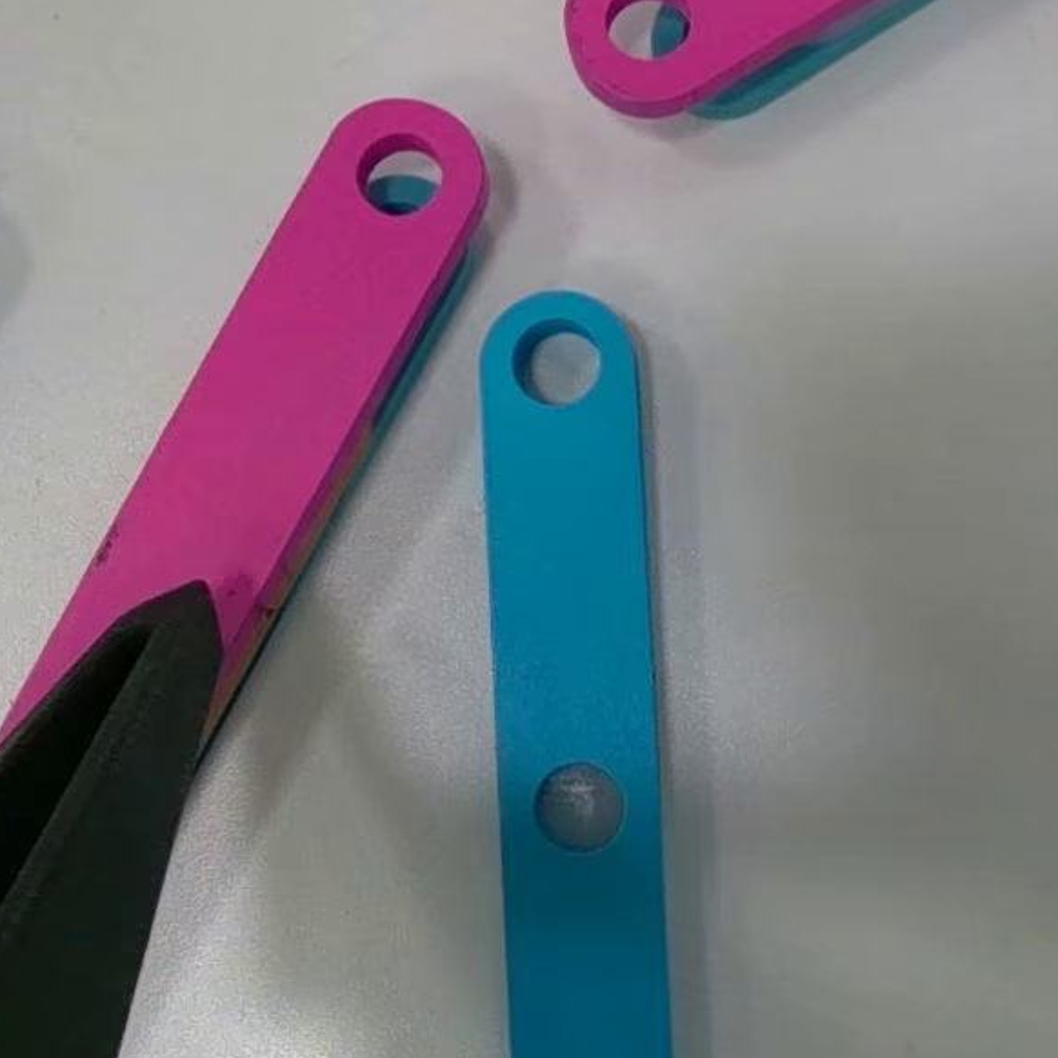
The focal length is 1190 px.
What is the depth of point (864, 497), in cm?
13.8
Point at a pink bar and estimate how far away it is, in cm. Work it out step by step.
Position in the image: (255, 459)
Edges: (179, 406), (339, 493)
Apparent span = √((339 − 179)² + (493 − 406)²) = 182 px
Real span ≈ 2.0 cm
Depth = focal length × real span / apparent span = 1190 × 2.0 / 182 = 13.1 cm
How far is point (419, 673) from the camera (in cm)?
14.0
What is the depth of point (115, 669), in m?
0.109
